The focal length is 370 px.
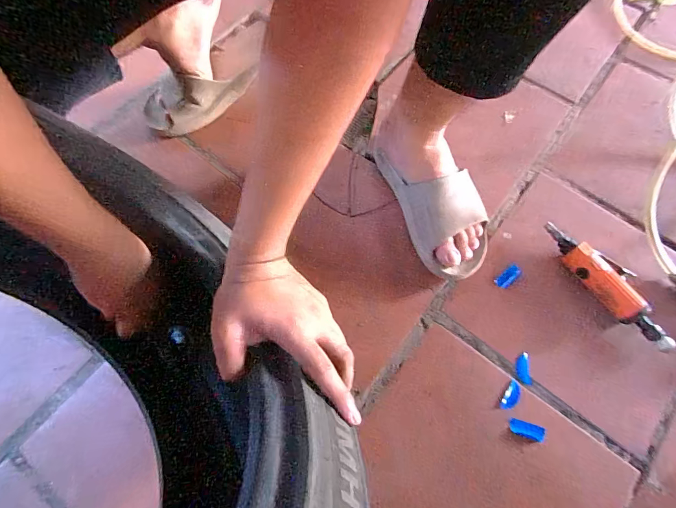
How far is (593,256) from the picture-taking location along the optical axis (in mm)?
515

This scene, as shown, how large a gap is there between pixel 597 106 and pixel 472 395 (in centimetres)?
63.8

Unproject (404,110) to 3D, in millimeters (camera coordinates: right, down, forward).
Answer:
(86, -185, 484)

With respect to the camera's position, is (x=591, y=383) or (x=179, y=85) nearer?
(x=591, y=383)

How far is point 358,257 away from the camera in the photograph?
0.570m

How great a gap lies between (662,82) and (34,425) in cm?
111.0

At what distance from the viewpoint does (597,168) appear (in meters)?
0.686

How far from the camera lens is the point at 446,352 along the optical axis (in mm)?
497

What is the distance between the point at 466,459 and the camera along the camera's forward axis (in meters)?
0.444

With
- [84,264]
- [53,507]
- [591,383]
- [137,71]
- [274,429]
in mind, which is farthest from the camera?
[137,71]

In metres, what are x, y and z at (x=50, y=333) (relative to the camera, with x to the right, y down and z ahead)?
(-0.383, 0.107, 0.510)

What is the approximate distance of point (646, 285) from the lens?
547 millimetres

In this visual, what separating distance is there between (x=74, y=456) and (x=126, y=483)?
7.5cm

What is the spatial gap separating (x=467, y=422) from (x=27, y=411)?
55.6 centimetres

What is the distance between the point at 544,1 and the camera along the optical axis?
0.316 metres

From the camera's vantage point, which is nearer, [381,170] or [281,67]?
[281,67]

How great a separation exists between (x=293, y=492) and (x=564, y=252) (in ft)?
1.650

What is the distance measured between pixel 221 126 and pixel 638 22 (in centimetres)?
85.1

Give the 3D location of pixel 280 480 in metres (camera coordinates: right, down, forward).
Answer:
(-0.034, 0.133, 0.219)

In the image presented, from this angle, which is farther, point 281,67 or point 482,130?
point 482,130

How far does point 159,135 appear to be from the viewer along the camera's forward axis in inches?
24.96

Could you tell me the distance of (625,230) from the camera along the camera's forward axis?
22.26 inches

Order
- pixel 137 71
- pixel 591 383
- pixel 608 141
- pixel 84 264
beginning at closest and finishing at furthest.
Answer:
pixel 84 264 → pixel 591 383 → pixel 137 71 → pixel 608 141
